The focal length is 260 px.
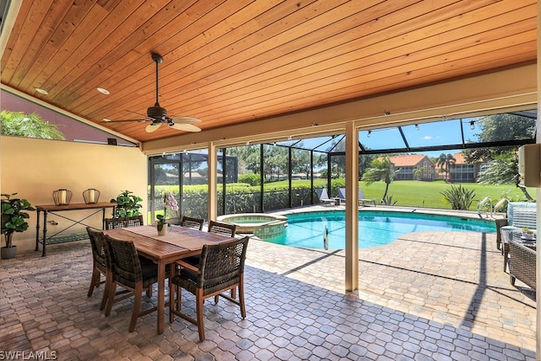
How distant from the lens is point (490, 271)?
4.05 metres

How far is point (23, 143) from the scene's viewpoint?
5.51 m

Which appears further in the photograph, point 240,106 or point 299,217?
point 299,217

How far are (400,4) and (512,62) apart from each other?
139 centimetres

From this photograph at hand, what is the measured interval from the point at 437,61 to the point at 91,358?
13.1ft

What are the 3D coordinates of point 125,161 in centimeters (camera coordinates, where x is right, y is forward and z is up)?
(-396, 708, 52)

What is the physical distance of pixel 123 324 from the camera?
2.73 metres

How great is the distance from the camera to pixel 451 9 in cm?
177

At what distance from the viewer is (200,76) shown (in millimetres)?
3244

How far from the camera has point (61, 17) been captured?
2.47 metres

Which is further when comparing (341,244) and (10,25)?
(341,244)

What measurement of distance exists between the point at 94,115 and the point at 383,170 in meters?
10.3

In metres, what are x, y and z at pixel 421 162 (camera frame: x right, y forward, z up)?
(6.15, 10.47, 0.75)

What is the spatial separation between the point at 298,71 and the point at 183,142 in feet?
13.5

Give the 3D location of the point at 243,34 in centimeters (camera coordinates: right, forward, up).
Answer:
(-24, 230, 130)

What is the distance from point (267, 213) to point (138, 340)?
7.56 m

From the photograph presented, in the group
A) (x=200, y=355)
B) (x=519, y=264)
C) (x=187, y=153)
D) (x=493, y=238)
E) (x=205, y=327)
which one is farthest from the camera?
(x=187, y=153)

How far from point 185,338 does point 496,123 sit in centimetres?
1030

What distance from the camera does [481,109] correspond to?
2670mm

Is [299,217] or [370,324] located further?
[299,217]

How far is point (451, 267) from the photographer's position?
4275mm

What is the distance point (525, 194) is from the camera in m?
7.50

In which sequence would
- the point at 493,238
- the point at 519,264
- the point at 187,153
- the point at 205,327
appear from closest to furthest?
the point at 205,327 → the point at 519,264 → the point at 493,238 → the point at 187,153
